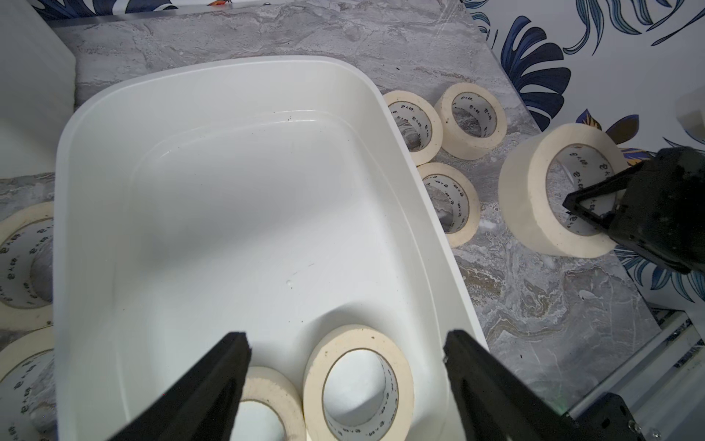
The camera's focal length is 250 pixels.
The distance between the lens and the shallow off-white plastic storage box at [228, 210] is 0.311 m.
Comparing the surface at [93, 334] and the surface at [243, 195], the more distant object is the surface at [243, 195].
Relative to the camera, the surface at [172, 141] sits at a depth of 0.315 m.
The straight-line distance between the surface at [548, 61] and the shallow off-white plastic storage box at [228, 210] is 0.621 m.
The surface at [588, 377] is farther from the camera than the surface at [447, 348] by 0.244 m.
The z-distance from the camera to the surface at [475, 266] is 0.353 m.
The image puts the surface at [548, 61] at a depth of 0.473 m.
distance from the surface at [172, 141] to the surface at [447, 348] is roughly 0.366 m
